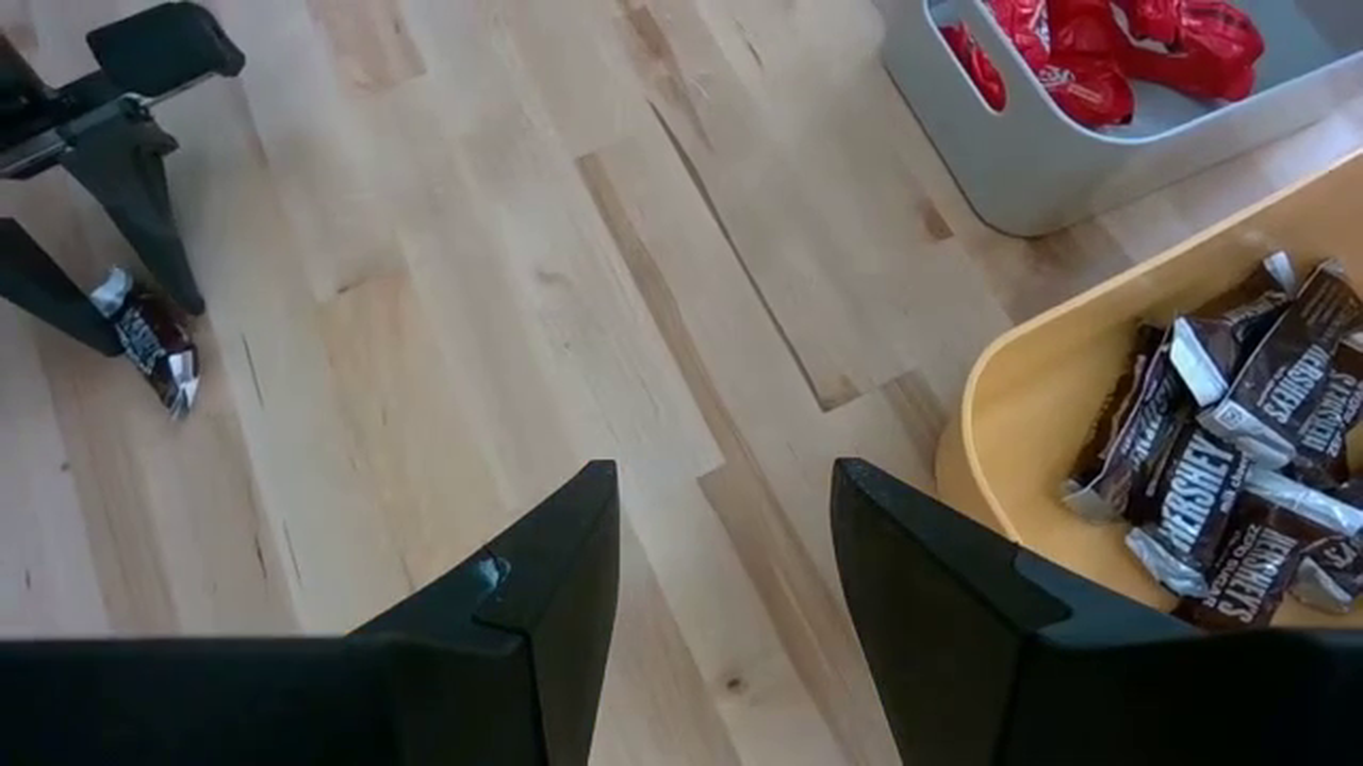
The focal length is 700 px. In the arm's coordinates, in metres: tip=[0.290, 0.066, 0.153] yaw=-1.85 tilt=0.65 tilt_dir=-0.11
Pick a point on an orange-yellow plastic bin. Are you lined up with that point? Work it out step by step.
Orange-yellow plastic bin: at (1061, 381)
Spot straight below the gripper: (758, 545)
Gap right in the image ≈ 0.119 m
Gap up in the image ≈ 0.062 m
Image right, in the arm's axes = (cos(yaw), sin(yaw)) = (cos(-1.85), sin(-1.85)) = (-0.276, -0.961)
Image up, in the arm's axes = (-sin(yaw), cos(yaw)) = (0.961, -0.276)
Move = gap right * image right + gap up * image up = 0.119 * (-0.276, -0.961) + 0.062 * (0.961, -0.276) = (0.027, -0.131) m
Goal = tip + move = (0.290, 0.066) + (0.027, -0.131) = (0.317, -0.065) m
Length of the move = sqrt(0.027^2 + (-0.131)^2) = 0.134 m
Lined up (within 0.02 m)? 0.134 >= 0.02, so no
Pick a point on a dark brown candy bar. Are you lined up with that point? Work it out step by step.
Dark brown candy bar: at (1219, 332)
Spot straight below the gripper: (758, 545)
Gap right in the image ≈ 0.170 m
Gap up in the image ≈ 0.075 m
Image right, in the arm's axes = (cos(yaw), sin(yaw)) = (cos(-1.85), sin(-1.85)) = (-0.276, -0.961)
Image up, in the arm's axes = (-sin(yaw), cos(yaw)) = (0.961, -0.276)
Move = gap right * image right + gap up * image up = 0.170 * (-0.276, -0.961) + 0.075 * (0.961, -0.276) = (0.025, -0.184) m
Goal = tip + move = (0.290, 0.066) + (0.025, -0.184) = (0.315, -0.118) m
Length of the move = sqrt(0.025^2 + (-0.184)^2) = 0.186 m
Lined up (within 0.02 m)? 0.186 >= 0.02, so no
